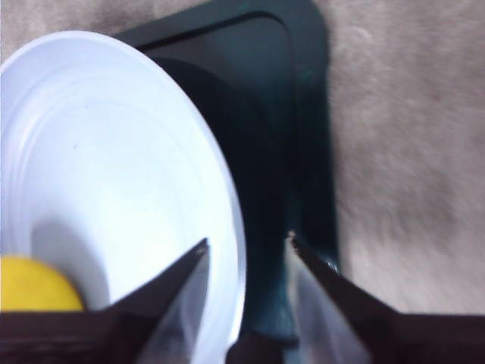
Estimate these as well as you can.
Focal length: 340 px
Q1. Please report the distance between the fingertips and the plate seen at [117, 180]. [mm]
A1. Close to 99mm.

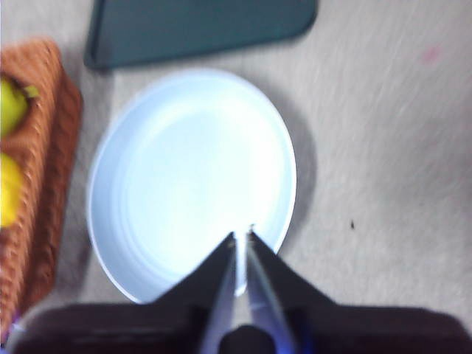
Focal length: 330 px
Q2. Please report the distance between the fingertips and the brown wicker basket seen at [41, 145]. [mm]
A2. Close to 260mm.

